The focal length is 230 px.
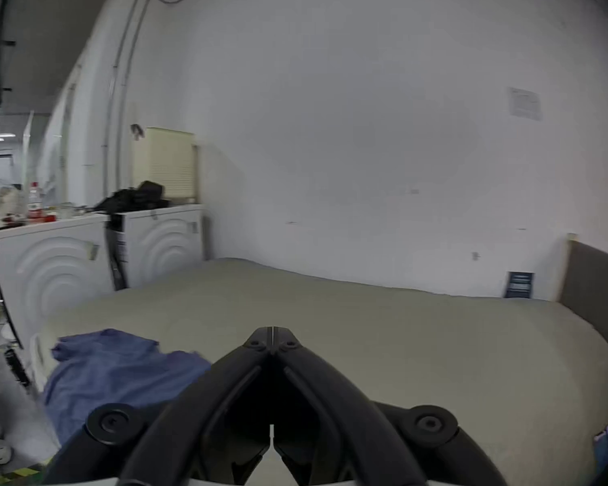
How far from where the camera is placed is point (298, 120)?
1130mm

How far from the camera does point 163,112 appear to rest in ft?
4.81

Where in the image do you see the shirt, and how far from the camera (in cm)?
(121, 371), 34.5 cm

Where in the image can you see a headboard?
[602,296]

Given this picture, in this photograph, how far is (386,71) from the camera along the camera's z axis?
35.69 inches

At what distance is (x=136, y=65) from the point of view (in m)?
1.24

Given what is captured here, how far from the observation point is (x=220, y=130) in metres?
1.33

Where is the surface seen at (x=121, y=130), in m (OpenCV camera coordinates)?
(-1.504, -0.931, 1.341)

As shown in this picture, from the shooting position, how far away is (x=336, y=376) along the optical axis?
0.07 m

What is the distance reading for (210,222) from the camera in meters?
1.50

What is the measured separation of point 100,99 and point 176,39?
2.896 feet

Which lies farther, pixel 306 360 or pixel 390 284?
pixel 390 284

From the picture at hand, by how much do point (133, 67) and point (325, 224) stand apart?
7.053 feet

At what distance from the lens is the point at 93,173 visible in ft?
4.00

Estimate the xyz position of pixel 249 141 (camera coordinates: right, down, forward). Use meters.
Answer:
(-0.316, -0.609, 1.264)

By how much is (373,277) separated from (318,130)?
2.651 ft

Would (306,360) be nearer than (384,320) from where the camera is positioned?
Yes

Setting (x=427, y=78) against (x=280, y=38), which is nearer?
(x=427, y=78)

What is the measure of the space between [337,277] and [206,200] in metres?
1.02
